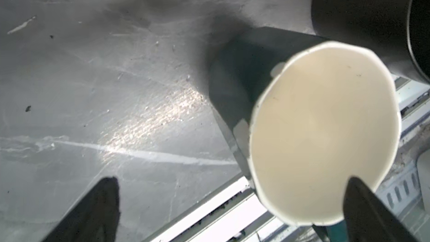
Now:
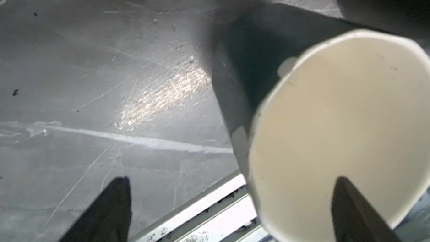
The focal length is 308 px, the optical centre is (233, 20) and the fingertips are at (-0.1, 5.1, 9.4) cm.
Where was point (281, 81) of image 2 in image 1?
[274, 81]
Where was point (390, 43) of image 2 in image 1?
[354, 53]
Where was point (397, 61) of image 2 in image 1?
[361, 69]
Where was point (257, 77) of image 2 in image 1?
[253, 80]
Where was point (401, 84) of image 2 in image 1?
[364, 88]
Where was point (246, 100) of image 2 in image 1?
[246, 95]
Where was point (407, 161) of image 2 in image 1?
[371, 154]
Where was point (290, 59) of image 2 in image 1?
[279, 64]
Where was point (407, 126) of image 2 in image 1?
[370, 125]
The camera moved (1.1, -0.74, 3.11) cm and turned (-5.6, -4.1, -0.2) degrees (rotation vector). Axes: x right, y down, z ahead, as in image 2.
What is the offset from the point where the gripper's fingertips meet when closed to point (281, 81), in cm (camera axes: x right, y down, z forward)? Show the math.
In image 1: (274, 81)
Lens distortion: small
Without the rotation = (274, 81) rotated by (5.6, 4.1, 0.2) degrees = (296, 51)
Parallax in y = 51 − 81 = -30 px
Pixels from centre = 51 − 20 = 31 px
Depth = (focal length × move down − pixels from centre × move ahead) ÷ parallax = (308 × (-0.74) − 31 × 3.11) ÷ (-30) = (-227.92 − 96.41) ÷ (-30) = -324.33 ÷ (-30) = 10.8 cm
Right of the camera = (x − centre x) × depth ÷ focal length = (281 − 233) × 10.8 ÷ 308 = 1.7 cm
Down from the camera = (y − centre y) × depth ÷ focal length = (81 − 20) × 10.8 ÷ 308 = 2.1 cm
From the fingertips = (right, down, depth) − fingertips = (1.7, 2.1, 10.8) − (-0.1, 5.1, 9.4) = (1.8, -3.0, 1.4) cm
Between the fingers? no
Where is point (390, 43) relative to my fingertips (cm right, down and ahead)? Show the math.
In image 1: (354, 53)
Lens distortion: small, but non-square pixels can throw off triangulation
Depth ≈ 11.4 cm
Right of the camera = (x − centre x) × depth ÷ focal length = (390 − 233) × 11.4 ÷ 308 = 5.8 cm
Down from the camera = (y − centre y) × depth ÷ focal length = (43 − 20) × 11.4 ÷ 308 = 0.9 cm
From the fingertips = (right, down, depth) − fingertips = (5.8, 0.9, 11.4) − (-0.1, 5.1, 9.4) = (5.9, -4.2, 2.0) cm
Between the fingers? no
